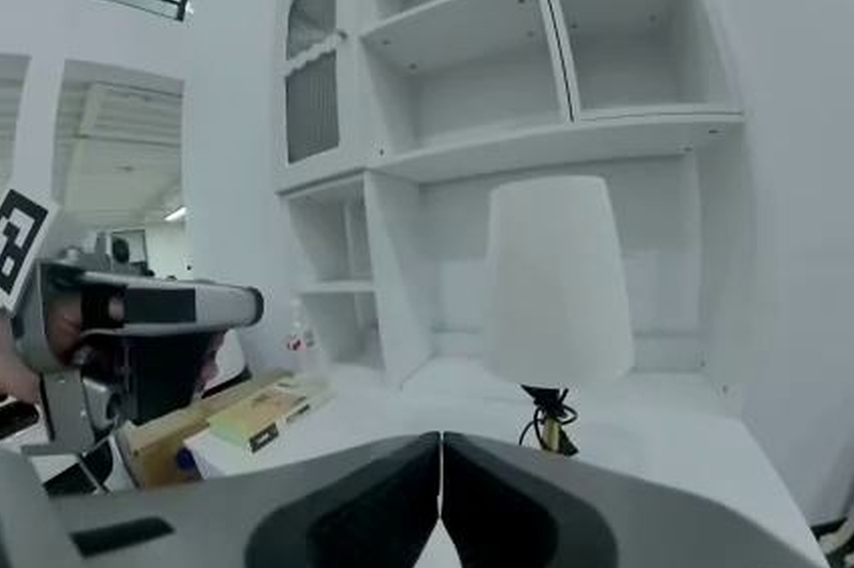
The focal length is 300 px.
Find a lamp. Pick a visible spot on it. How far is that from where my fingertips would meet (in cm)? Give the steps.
Where the fingertips would meet: at (419, 425), depth ~ 10.7 cm
Lamp: at (552, 282), depth ~ 23.9 cm
Ahead = object depth - fingertip depth = 23.9 - 10.7 = 13.2 cm
Right of the fingertips ~ 10.0 cm
Down from the fingertips ~ -5.3 cm
Total distance = sqrt(ahead**2 + right**2 + down**2) = sqrt(13.2**2 + 10.0**2 + (-5.3)**2) = 17.4 cm
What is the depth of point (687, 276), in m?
0.601
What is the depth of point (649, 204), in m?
0.616
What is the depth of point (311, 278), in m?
0.817
